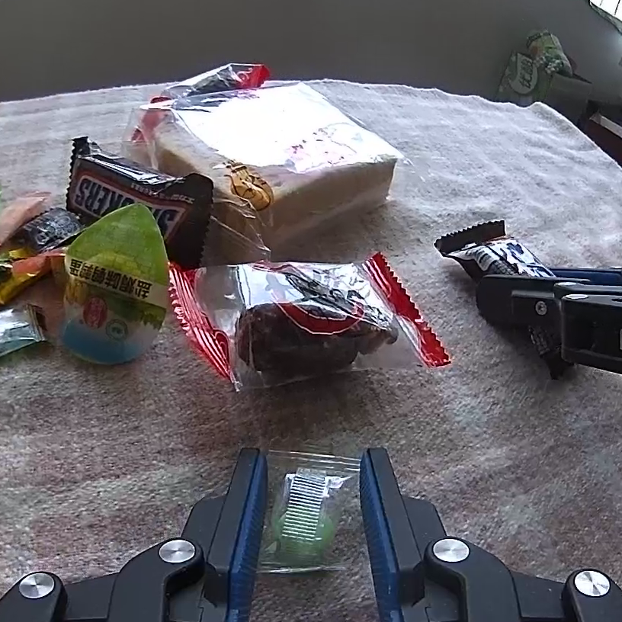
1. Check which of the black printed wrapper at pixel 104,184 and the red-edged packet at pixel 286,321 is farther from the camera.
the black printed wrapper
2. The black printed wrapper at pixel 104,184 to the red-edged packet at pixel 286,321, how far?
104 mm
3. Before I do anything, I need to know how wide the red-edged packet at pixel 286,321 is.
37 mm
